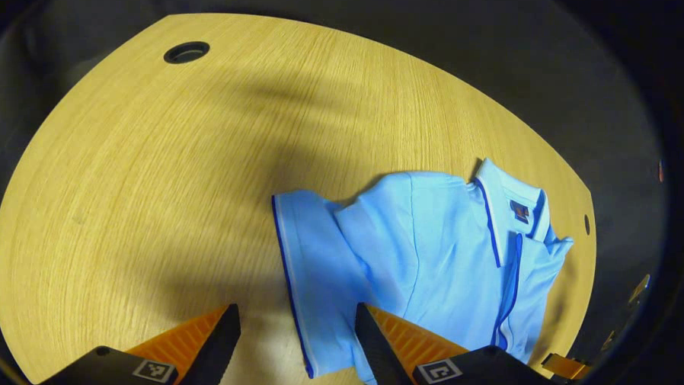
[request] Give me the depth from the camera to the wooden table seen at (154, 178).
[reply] 150 millimetres.
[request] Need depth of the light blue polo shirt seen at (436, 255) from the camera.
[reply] 194 millimetres.
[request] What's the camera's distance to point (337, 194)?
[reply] 195 millimetres.
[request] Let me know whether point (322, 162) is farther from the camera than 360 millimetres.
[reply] Nope.
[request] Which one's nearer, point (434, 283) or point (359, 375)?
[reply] Point (359, 375).
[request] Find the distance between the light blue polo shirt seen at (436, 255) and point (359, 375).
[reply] 127 millimetres.
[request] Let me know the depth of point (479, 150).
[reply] 281 millimetres.
